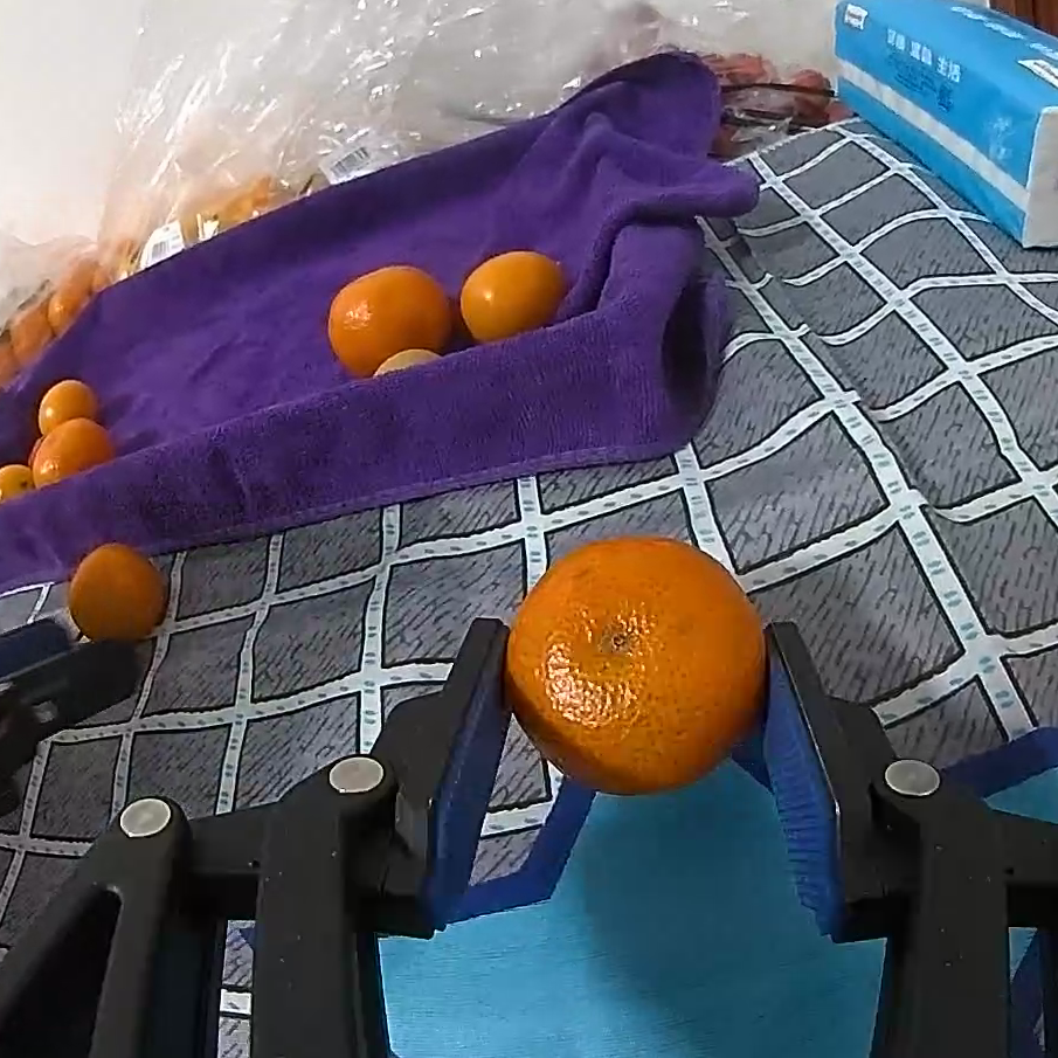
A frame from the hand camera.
> To push the purple towel seen at [260, 423] off the farther of the photo's left and right edges, which side of it do I poke, left or right?
A: right B: left
B: left
> Suppose the image is mirrored so that its top and bottom trade places. Is the purple towel seen at [260, 423] then on the left or right side?
A: left B: right
A: left
